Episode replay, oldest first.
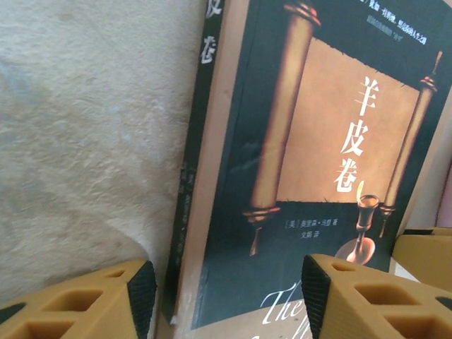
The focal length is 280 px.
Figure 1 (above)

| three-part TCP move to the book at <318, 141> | 32 mm to the right; 37 mm up; 26 mm forward. |
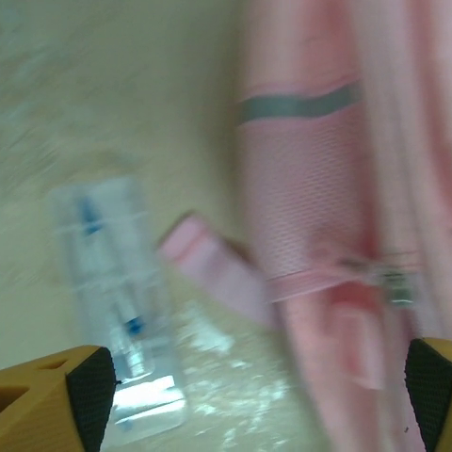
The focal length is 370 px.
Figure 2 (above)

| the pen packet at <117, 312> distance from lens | 182 mm. |
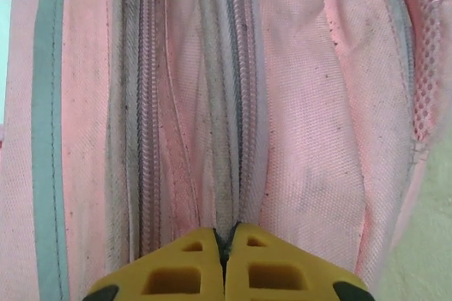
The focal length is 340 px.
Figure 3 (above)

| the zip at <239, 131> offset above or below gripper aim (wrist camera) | 16 mm up. |
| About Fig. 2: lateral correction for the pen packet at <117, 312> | Left. |
